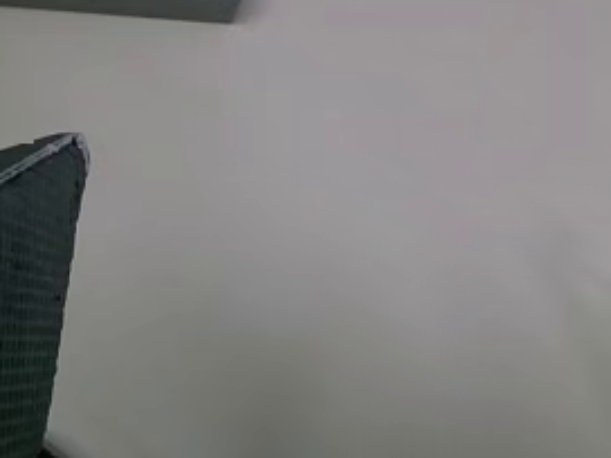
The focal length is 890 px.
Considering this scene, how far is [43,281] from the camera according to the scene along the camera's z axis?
8.9cm

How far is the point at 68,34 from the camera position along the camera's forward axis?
268mm

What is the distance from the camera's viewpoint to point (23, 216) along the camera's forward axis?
0.08 meters

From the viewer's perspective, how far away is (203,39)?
0.28 m

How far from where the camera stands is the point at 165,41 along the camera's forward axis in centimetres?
27.6

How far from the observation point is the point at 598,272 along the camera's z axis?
25.0cm

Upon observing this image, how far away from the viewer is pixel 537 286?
24.2cm

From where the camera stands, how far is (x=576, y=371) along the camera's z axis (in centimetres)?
22.6
